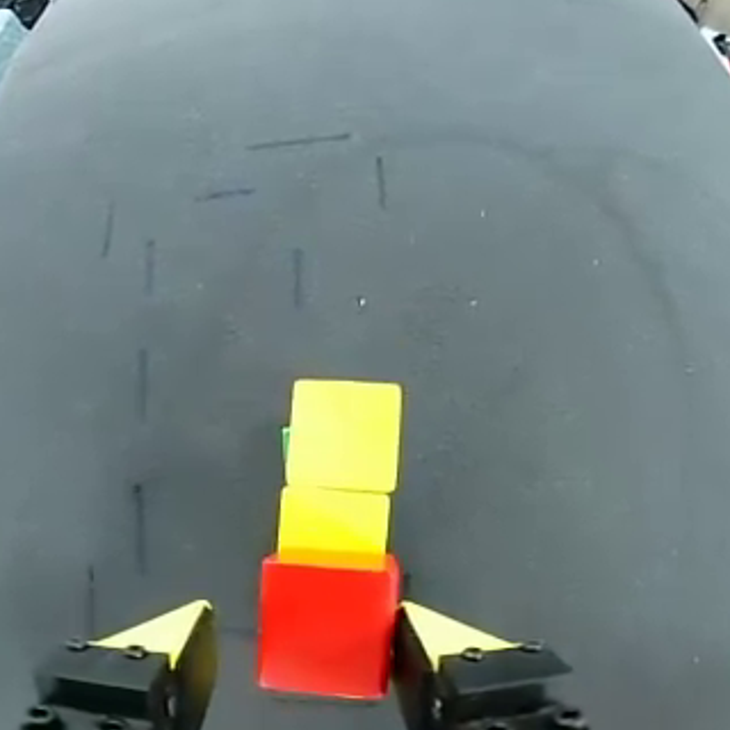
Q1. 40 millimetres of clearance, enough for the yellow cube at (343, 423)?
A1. yes

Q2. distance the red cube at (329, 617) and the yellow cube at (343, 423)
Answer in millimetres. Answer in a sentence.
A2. The estimated distance from the yellow cube at (343, 423) to the red cube at (329, 617) is 54 millimetres.

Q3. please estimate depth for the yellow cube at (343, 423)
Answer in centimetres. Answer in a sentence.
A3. Relative to the camera, the yellow cube at (343, 423) sits at a depth of 13.3 centimetres.

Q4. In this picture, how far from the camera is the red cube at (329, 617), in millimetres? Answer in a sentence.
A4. The range from the camera to the red cube at (329, 617) is 102 millimetres.

